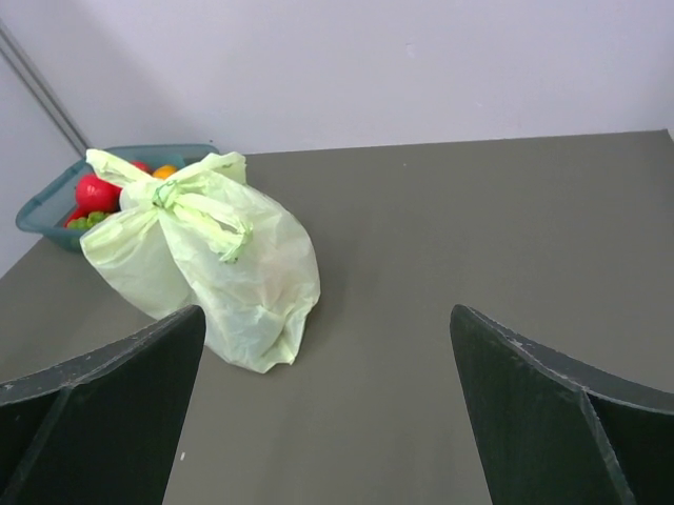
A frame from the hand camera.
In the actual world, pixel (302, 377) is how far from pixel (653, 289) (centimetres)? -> 39.8 centimetres
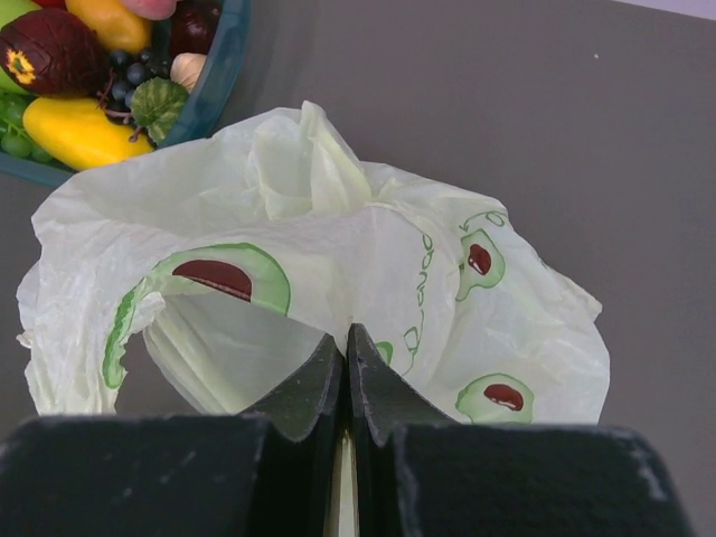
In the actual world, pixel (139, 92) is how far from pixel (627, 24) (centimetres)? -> 46.1 centimetres
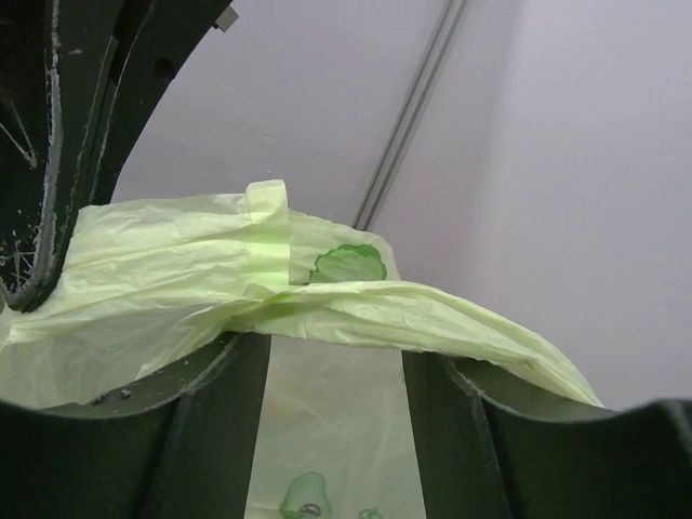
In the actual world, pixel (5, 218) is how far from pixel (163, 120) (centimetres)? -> 57.3 centimetres
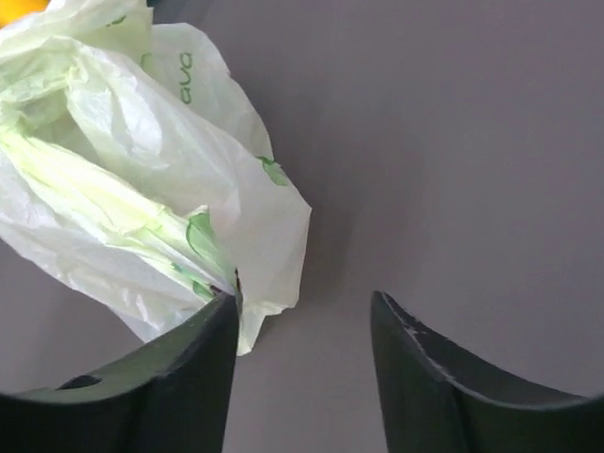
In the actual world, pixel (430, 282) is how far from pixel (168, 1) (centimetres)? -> 39.7 centimetres
